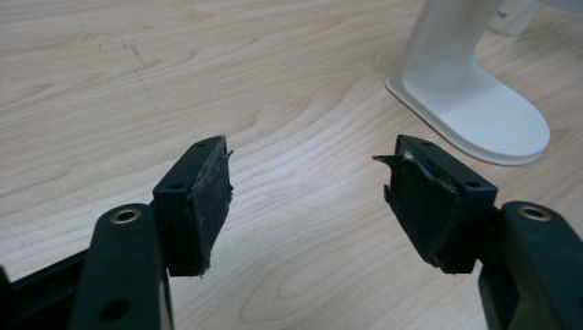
Is it more than 9 in from the camera to the surface at <356, 76>?
[1] Yes [2] No

[1] Yes

Now find how far the surface at <244, 15> is from the surface at <33, 233>.
[1] 10.9 in [2] 22.5 in

[1] 10.9 in

What is the depth value of the surface at <33, 233>?
[1] 16.7 in [2] 10.3 in [3] 6.4 in [4] 3.9 in

[3] 6.4 in

For the log: distance between the surface at <88, 219> and the surface at <326, 260>?
[1] 2.1 in [2] 1.3 in [3] 3.4 in [4] 5.4 in

[4] 5.4 in

Depth of the surface at <244, 15> from the viewer?
[1] 13.0 in [2] 18.2 in

[1] 13.0 in

Which is closer: the surface at <88, 219>, the surface at <553, 95>?
[1] the surface at <88, 219> [2] the surface at <553, 95>

[1] the surface at <88, 219>

How far does the surface at <171, 65> lie from the point of view of this shot?
[1] 21.4 in [2] 44.2 in [3] 10.4 in [4] 5.0 in

[3] 10.4 in

Estimate how far the surface at <171, 65> lies from the surface at <553, 95> in the physical scene.
[1] 49.0 in [2] 14.9 in [3] 27.0 in

[2] 14.9 in

